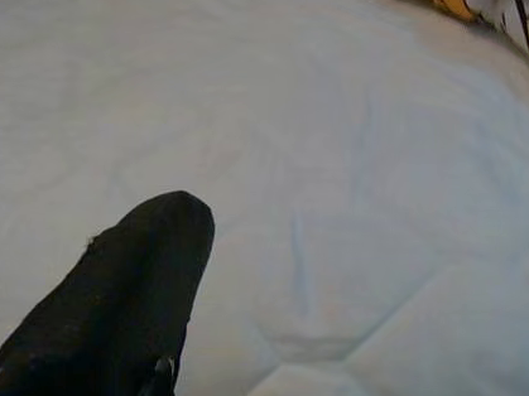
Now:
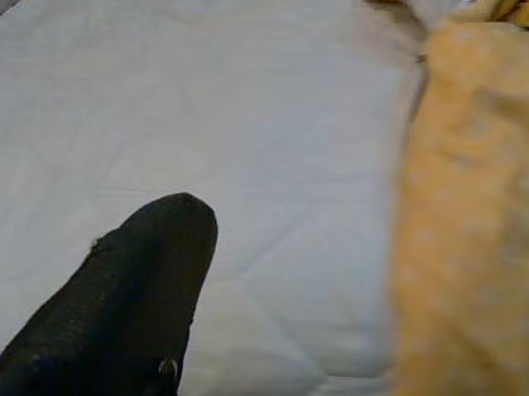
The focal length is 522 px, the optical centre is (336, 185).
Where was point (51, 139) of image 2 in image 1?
out of view
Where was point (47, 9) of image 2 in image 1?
out of view
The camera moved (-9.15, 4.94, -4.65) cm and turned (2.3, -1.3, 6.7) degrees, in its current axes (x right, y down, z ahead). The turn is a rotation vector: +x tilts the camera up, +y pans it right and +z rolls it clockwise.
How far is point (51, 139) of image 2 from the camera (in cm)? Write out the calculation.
In image 1: out of view, so can't triangulate
Estimated depth ~ 55.6 cm
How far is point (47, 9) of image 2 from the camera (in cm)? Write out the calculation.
In image 1: out of view, so can't triangulate
Estimated depth ~ 94.8 cm
